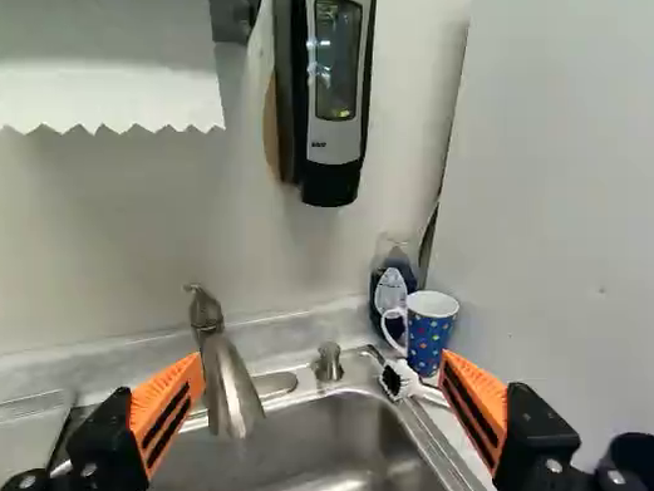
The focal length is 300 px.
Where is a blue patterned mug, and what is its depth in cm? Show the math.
Position in the image: (429, 314)
Edge pixels: (405, 356), (427, 290)
Size in pixels = √((427 - 405)² + (356 - 290)²) = 70 px
Real size ≈ 12.7 cm
Distance = focal length · real size / size in pixels = 300 · 12.7 / 70 = 54.4 cm
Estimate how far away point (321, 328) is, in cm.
62.8
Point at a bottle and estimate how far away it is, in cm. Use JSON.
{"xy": [394, 274], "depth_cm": 55.4}
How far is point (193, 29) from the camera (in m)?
0.25
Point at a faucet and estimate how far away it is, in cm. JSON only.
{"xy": [232, 397], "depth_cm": 28.2}
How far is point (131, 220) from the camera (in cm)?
45.5
